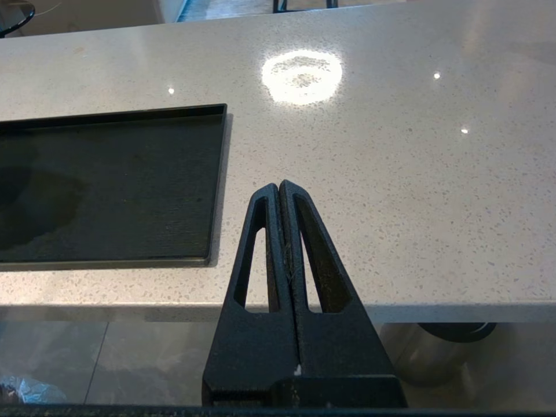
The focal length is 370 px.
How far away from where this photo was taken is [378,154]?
0.440 meters

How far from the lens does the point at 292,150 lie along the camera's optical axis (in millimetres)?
452

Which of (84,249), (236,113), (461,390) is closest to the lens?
(84,249)

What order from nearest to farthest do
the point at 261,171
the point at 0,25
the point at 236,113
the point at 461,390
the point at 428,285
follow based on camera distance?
the point at 428,285 → the point at 261,171 → the point at 236,113 → the point at 461,390 → the point at 0,25

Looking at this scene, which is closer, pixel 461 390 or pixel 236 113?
pixel 236 113

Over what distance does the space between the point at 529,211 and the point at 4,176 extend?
0.593m

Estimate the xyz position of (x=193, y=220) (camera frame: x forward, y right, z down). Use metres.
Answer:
(0.383, -0.089, 0.013)

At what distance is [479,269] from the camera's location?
337 mm

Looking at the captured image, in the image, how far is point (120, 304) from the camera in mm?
327

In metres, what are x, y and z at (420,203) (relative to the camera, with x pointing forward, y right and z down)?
(0.390, 0.143, -0.005)

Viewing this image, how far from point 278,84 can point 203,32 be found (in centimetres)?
23.8

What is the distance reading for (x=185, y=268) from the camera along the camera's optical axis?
1.143 feet

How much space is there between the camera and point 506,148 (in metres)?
0.434

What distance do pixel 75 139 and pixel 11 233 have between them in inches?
6.12

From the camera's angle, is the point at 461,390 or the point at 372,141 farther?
the point at 461,390

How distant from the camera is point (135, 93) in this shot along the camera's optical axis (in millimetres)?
555

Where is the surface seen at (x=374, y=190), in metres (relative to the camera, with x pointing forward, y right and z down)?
(0.404, 0.101, -0.019)

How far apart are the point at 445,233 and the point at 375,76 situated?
281 mm

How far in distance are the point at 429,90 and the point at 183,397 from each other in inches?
38.45

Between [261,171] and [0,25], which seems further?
[0,25]

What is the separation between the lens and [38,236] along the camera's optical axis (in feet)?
1.244

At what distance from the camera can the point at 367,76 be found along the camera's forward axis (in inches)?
21.55

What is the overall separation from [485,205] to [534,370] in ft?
2.055
